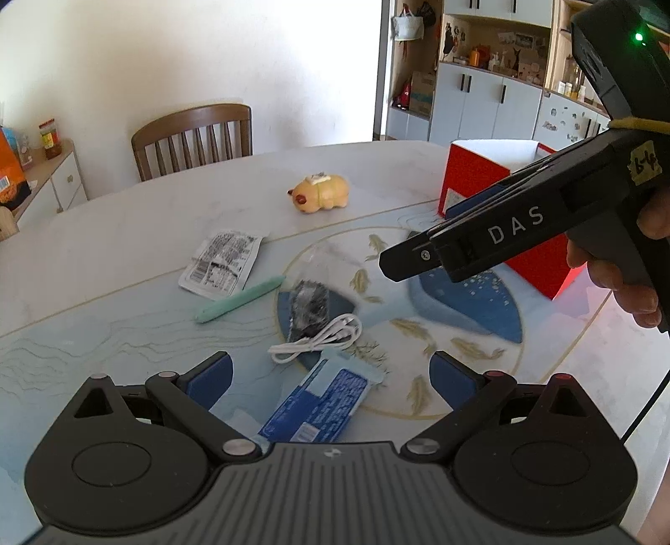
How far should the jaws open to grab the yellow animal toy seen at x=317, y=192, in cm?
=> around 4.2 cm
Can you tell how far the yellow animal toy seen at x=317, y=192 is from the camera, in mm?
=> around 376 mm
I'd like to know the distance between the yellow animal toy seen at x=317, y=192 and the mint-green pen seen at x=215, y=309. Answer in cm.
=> around 19.4 cm
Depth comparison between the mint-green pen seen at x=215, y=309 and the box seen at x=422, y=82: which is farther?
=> the box
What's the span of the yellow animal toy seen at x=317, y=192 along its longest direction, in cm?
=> around 7.4 cm
